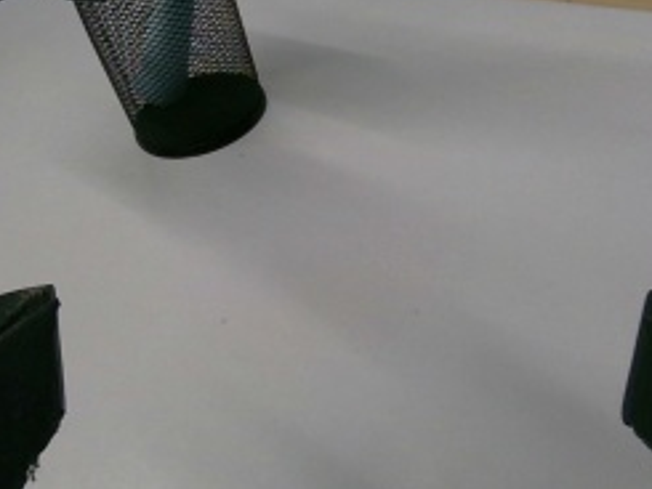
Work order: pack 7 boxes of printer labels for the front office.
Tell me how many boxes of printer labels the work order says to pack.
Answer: The work order says to pack 7 boxes of printer labels.
Please tell me the depth of the spot near (163, 27) as seen from the camera. [m]
Answer: roughly 0.281m
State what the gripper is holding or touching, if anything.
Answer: The gripper isn't visibly holding anything; its fingers are open and apart.
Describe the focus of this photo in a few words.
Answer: Slightly soft and grainy.
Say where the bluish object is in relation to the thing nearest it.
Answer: The bluish object is inside the black mesh cup.
How far does the bare table near (464, 182) lie from the point of view of this shot? [m]
Answer: roughly 0.271m
Between the bare table near (464, 182) and the spot near (163, 27), how far is it? [m]
Answer: roughly 0.163m
how far away is the point at (275, 19) from the camera in this shot
[m]
Answer: roughly 0.430m
